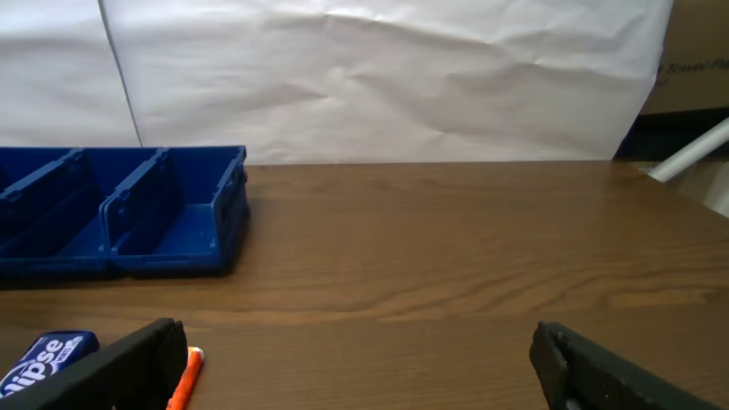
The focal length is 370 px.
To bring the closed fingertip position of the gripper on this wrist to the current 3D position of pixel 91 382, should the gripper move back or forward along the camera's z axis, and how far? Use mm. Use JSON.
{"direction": "back", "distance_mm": 34}

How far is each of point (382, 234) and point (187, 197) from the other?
255 mm

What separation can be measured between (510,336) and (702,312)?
189 millimetres

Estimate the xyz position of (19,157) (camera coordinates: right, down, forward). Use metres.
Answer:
(-0.396, -0.059, 0.428)

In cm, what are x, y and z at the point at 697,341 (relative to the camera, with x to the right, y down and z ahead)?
(28.0, 11.1, 31.0)

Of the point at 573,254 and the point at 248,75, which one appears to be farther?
the point at 248,75

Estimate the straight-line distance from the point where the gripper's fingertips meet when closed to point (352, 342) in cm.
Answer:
21.9

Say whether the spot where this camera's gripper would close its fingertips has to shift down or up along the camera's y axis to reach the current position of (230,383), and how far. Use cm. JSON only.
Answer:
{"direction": "down", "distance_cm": 9.7}

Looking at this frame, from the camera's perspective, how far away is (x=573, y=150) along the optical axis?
62.1cm

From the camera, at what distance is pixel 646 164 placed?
66.2cm

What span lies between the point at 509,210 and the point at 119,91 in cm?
55.3

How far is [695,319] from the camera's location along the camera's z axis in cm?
33.2

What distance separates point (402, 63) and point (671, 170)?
0.496 meters

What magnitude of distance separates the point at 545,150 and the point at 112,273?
2.048ft

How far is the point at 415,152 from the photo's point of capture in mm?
591

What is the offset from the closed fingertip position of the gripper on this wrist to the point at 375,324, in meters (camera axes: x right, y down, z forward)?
(0.011, 0.069, 0.222)

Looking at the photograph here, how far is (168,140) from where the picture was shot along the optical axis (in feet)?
1.788

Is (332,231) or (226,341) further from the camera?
(332,231)

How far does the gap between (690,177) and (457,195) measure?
18.46 inches

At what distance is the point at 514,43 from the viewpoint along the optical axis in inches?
20.54

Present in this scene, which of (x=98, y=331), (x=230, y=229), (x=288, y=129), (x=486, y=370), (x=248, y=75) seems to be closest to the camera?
(x=486, y=370)

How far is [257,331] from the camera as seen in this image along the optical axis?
0.311 m

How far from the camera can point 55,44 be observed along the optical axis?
0.475 metres

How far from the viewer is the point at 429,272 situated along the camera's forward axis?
0.382 metres

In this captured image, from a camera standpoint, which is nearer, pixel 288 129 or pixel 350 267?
pixel 350 267

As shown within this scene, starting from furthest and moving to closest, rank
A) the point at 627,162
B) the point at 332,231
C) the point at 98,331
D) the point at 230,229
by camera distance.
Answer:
the point at 627,162 → the point at 332,231 → the point at 230,229 → the point at 98,331

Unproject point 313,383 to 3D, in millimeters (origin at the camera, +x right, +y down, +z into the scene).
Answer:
(-35, 127, 271)
